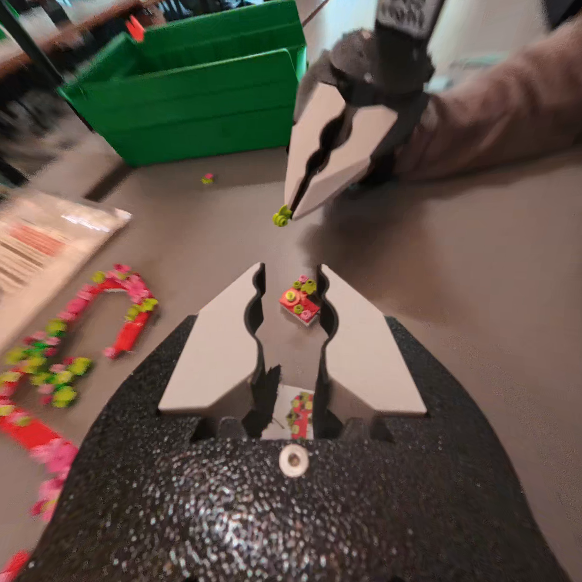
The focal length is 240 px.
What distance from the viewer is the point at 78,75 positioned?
31.2 cm

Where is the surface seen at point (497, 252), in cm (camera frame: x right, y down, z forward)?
(17.6, -3.3, 20.8)

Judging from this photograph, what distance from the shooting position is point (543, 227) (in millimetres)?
214

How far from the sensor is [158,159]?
0.367 m

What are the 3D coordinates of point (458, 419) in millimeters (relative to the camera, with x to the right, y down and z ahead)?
(42, 32, 61)

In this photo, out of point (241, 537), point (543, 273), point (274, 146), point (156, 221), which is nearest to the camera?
point (241, 537)

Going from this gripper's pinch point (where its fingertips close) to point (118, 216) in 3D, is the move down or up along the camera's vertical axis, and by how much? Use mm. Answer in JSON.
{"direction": "up", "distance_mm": 80}

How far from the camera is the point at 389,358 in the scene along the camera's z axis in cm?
7.7

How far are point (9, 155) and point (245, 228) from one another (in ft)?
12.317

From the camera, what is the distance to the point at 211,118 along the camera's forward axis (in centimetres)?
31.2

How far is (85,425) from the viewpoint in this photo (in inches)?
7.47

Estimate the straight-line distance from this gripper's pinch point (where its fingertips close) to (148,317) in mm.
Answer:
155

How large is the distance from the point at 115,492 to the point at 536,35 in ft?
2.842

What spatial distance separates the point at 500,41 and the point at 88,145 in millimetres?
817

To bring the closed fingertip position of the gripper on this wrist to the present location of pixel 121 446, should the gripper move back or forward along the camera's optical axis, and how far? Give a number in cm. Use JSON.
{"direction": "back", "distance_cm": 9.7}

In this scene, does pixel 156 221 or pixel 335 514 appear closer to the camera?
pixel 335 514

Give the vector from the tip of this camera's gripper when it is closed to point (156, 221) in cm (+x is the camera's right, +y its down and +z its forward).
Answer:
(-16.7, -7.1, 15.1)

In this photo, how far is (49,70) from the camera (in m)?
0.398

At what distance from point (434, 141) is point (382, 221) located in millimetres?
86

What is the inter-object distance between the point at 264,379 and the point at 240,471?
0.139m

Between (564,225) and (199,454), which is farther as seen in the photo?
(564,225)

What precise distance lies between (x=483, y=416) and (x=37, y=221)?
0.500m

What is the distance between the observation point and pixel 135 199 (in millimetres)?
334

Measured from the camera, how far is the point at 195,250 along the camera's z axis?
0.876 feet

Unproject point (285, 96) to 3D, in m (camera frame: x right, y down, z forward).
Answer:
(-0.007, -0.227, 0.285)

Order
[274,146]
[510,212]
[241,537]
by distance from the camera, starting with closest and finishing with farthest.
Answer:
[241,537], [510,212], [274,146]

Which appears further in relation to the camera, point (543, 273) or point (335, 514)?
point (543, 273)
